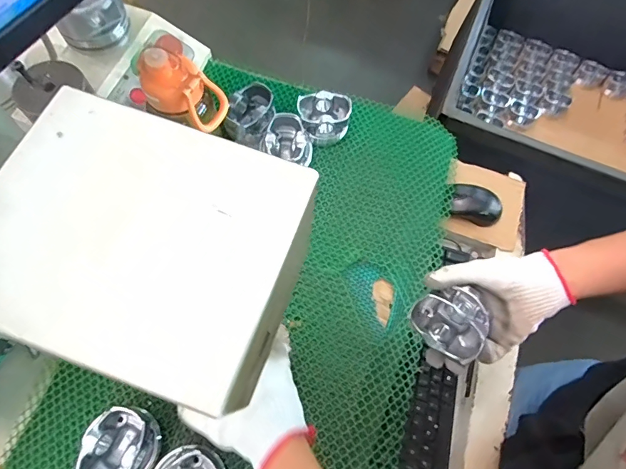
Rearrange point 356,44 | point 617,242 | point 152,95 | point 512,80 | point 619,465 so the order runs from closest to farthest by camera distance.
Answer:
point 619,465 → point 617,242 → point 152,95 → point 512,80 → point 356,44

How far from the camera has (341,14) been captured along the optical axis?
5.690 feet

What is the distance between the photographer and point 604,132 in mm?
1138

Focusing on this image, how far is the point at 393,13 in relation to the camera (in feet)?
5.784

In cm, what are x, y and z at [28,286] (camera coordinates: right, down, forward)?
(-9.7, 1.8, 13.9)

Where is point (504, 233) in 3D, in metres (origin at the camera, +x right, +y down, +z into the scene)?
(0.313, -0.002, 0.666)

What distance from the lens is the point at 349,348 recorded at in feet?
1.696

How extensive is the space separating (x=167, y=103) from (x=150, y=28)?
22.6 cm

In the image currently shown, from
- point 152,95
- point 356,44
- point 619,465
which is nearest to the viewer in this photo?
point 619,465

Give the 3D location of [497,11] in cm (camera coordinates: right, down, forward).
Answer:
(61.9, -75.0, 136.6)

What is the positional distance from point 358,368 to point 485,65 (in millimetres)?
1036

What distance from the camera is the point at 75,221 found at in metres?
0.153

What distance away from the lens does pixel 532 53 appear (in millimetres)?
1215

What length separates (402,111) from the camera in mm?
1652

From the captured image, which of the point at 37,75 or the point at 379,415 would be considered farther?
the point at 37,75

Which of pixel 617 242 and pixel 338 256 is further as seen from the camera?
pixel 338 256

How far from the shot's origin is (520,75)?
118.4cm

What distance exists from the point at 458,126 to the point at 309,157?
35.0 cm

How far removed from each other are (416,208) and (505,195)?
0.198 metres

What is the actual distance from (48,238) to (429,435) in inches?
22.23

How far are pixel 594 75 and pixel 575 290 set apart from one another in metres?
1.107

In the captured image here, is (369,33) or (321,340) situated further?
(369,33)

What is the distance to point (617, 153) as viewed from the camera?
3.748 ft
